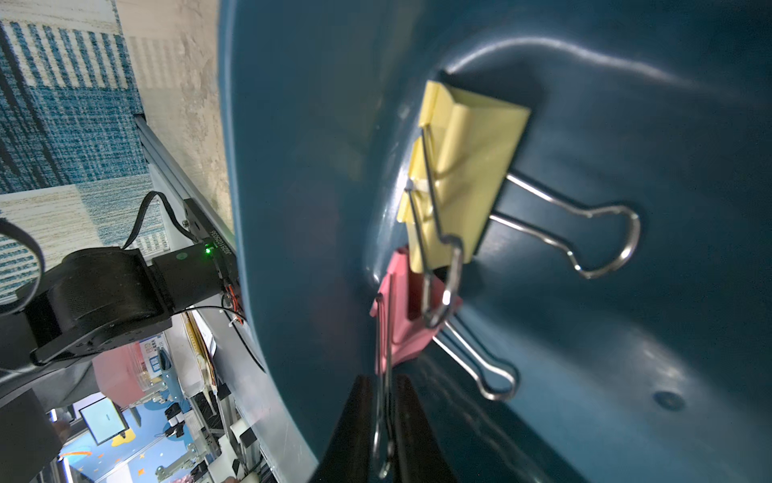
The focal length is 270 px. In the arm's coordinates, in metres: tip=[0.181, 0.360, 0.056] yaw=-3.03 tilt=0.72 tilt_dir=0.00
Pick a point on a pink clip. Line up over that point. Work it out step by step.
Pink clip: pixel (400, 285)
Where the gripper would land: (432, 341)
Gap right in the picture ≈ -0.011 m
Gap up in the picture ≈ 0.026 m
Picture right, in the arm's axes = (cos(yaw), sin(yaw)) = (cos(-3.03), sin(-3.03)) = (-0.994, -0.111)
Picture up, in the arm's axes = (-sin(yaw), cos(yaw)) = (0.111, -0.994)
Move = gap right × picture right + gap up × picture up = -0.011 × (-0.994, -0.111) + 0.026 × (0.111, -0.994) = (0.014, -0.025) m
New position = tip + move = (0.181, 0.360) + (0.014, -0.025) = (0.195, 0.335) m
Distance to move = √(0.014² + (-0.025)²) = 0.029 m
Lined up to begin with (within 0.02 m)? 0.029 ≥ 0.02, so no
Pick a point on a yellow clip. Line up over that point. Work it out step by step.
Yellow clip: pixel (475, 124)
Where the gripper would land: (432, 341)
Gap right in the picture ≈ 0.014 m
Gap up in the picture ≈ 0.082 m
Picture right, in the arm's axes = (cos(yaw), sin(yaw)) = (cos(-3.03), sin(-3.03)) = (-0.994, -0.111)
Picture up, in the arm's axes = (-sin(yaw), cos(yaw)) = (0.111, -0.994)
Move = gap right × picture right + gap up × picture up = 0.014 × (-0.994, -0.111) + 0.082 × (0.111, -0.994) = (-0.005, -0.083) m
New position = tip + move = (0.181, 0.360) + (-0.005, -0.083) = (0.176, 0.277) m
Distance to move = √((-0.005)² + (-0.083)²) = 0.083 m
Lined up to begin with (within 0.02 m)? 0.083 ≥ 0.02, so no
